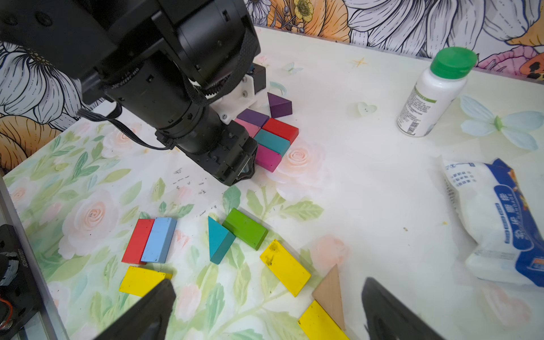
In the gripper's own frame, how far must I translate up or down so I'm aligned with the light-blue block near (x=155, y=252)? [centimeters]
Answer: 11.7 centimeters down
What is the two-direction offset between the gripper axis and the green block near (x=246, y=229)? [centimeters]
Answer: 3.0 centimeters left and 8.8 centimeters down
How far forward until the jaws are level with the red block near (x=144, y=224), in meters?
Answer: about 0.163 meters
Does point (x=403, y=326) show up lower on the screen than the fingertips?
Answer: yes
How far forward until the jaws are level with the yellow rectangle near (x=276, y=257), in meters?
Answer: about 0.108 meters
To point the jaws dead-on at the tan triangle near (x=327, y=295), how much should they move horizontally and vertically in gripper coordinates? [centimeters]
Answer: 6.2 centimeters right and 10.3 centimeters down
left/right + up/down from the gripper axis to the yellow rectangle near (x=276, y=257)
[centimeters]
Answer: 1.1 centimeters right and 10.1 centimeters down
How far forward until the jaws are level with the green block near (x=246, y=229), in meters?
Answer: about 0.141 meters
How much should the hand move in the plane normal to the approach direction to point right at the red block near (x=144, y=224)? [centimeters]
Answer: 18.6 centimeters left and 10.0 centimeters down
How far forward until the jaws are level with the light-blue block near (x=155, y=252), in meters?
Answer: about 0.130 meters
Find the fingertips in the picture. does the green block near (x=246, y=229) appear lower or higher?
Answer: higher
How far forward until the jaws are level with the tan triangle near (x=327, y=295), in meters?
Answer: about 0.064 meters
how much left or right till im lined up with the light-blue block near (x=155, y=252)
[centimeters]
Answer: 15.6 centimeters left
